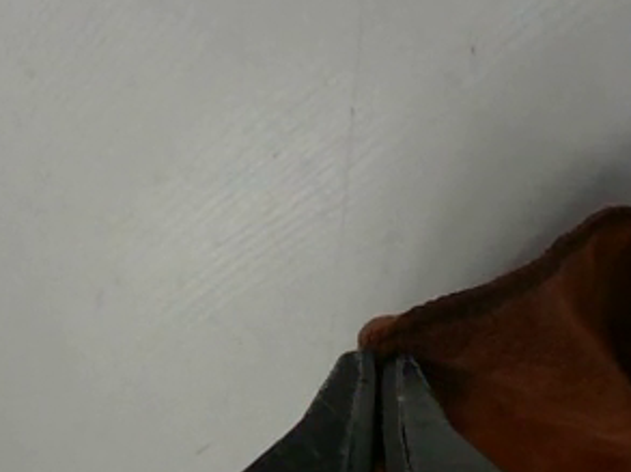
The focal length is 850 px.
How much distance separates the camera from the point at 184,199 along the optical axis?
0.345 m

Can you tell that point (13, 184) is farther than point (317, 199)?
Yes

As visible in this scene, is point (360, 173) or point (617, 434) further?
point (360, 173)

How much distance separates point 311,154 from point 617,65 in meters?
0.112

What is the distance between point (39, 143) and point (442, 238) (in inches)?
6.94

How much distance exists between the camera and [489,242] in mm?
297

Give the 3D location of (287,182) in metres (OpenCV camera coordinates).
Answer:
(-0.010, -0.020, 0.323)

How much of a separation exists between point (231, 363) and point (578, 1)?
204mm

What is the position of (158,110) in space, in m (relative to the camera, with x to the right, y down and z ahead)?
(-0.060, -0.048, 0.335)

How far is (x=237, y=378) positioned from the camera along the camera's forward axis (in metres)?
0.368

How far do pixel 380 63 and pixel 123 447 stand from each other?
23.2cm

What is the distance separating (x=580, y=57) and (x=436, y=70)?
4.8cm

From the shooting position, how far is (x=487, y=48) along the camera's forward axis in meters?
0.273

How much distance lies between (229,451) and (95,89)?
0.551ft

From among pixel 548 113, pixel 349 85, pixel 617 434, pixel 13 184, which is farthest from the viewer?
pixel 13 184

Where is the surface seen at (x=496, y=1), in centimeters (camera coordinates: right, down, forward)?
(5.7, -7.4, 26.7)

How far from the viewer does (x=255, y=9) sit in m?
0.303

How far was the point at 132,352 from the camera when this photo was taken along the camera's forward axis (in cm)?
38.8

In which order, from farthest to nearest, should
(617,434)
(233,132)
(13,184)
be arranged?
(13,184), (233,132), (617,434)

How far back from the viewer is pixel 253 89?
31.4 cm

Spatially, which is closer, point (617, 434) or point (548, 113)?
point (617, 434)

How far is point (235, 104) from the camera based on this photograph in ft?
1.050

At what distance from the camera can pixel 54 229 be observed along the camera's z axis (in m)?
0.380
